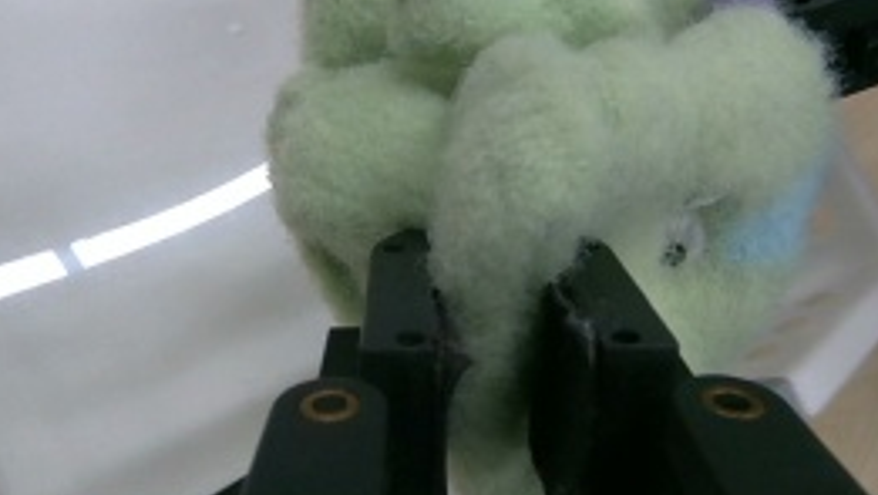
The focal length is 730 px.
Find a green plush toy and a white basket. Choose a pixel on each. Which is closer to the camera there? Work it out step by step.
Green plush toy: at (560, 92), depth ≈ 8.2 cm
White basket: at (5, 25), depth ≈ 18.2 cm
Comparison: 8.2 < 18.2
Closer to the camera: green plush toy
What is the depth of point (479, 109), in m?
0.084
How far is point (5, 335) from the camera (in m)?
0.160
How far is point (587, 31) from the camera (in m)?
0.102
